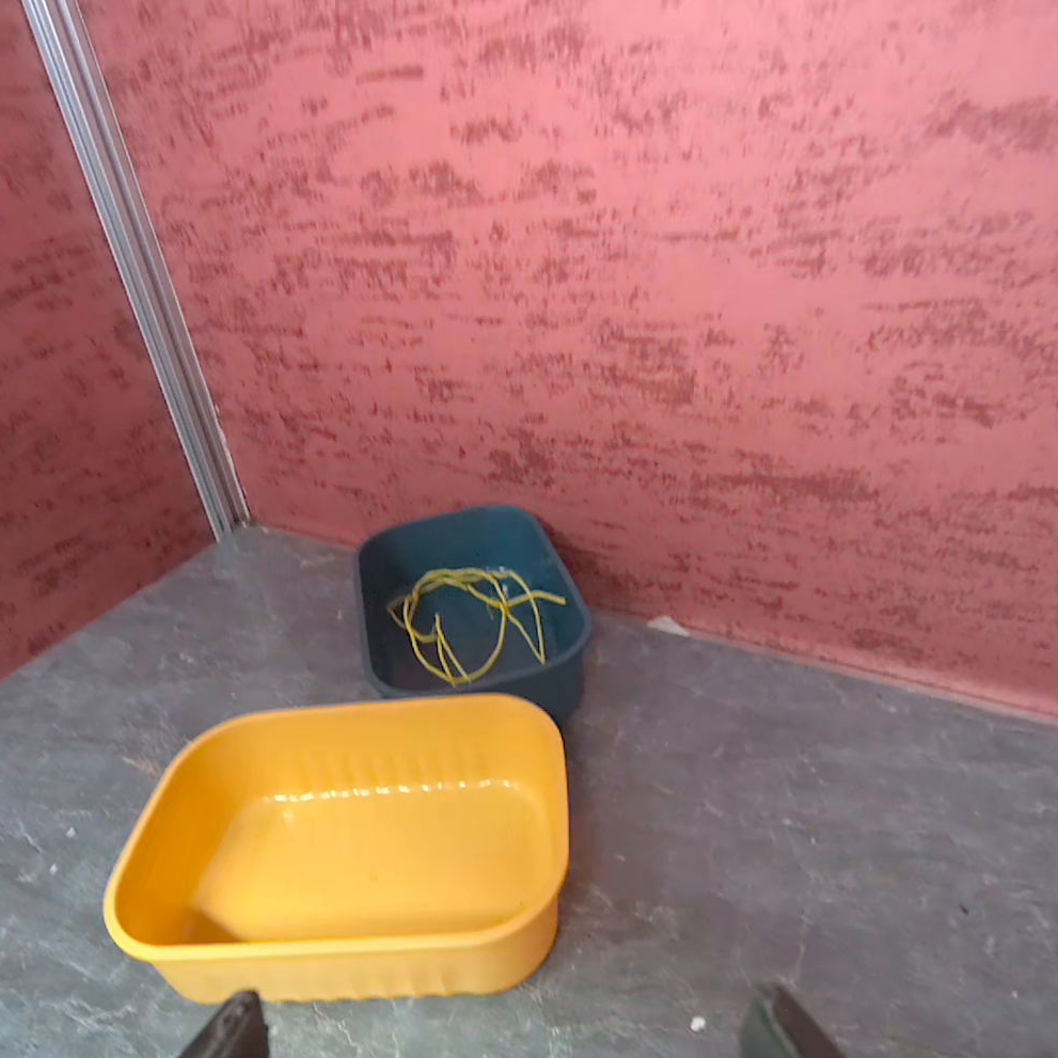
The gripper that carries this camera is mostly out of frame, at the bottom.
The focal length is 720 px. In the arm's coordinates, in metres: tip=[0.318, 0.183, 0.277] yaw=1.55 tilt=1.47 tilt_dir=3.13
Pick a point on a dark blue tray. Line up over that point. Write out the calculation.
Dark blue tray: pixel (556, 680)
Where the gripper would land: below the image
Offset right in the image ≈ 0.020 m
Offset up in the image ≈ 0.338 m
Image right, in the arm's axes = (cos(yaw), sin(yaw)) = (cos(1.55), sin(1.55)) = (0.021, 1.000)
Image up, in the arm's axes = (-sin(yaw), cos(yaw)) = (-1.000, 0.021)
Move = offset right × image right + offset up × image up = 0.020 × (0.021, 1.000) + 0.338 × (-1.000, 0.021) = (-0.338, 0.027) m
Goal = tip + move = (0.318, 0.183) + (-0.338, 0.027) = (-0.020, 0.210) m
Length of the move = √((-0.338)² + 0.027²) = 0.339 m
Lined up before moving (within 0.02 m)? 0.339 ≥ 0.02, so no
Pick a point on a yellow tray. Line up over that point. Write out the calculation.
Yellow tray: pixel (369, 968)
Where the gripper would land: below the image
Offset right in the image ≈ -0.086 m
Offset up in the image ≈ 0.157 m
Image right, in the arm's axes = (cos(yaw), sin(yaw)) = (cos(1.55), sin(1.55)) = (0.021, 1.000)
Image up, in the arm's axes = (-sin(yaw), cos(yaw)) = (-1.000, 0.021)
Move = offset right × image right + offset up × image up = -0.086 × (0.021, 1.000) + 0.157 × (-1.000, 0.021) = (-0.159, -0.083) m
Goal = tip + move = (0.318, 0.183) + (-0.159, -0.083) = (0.159, 0.100) m
Length of the move = √((-0.159)² + (-0.083)²) = 0.179 m
Lined up before moving (within 0.02 m)? 0.179 ≥ 0.02, so no
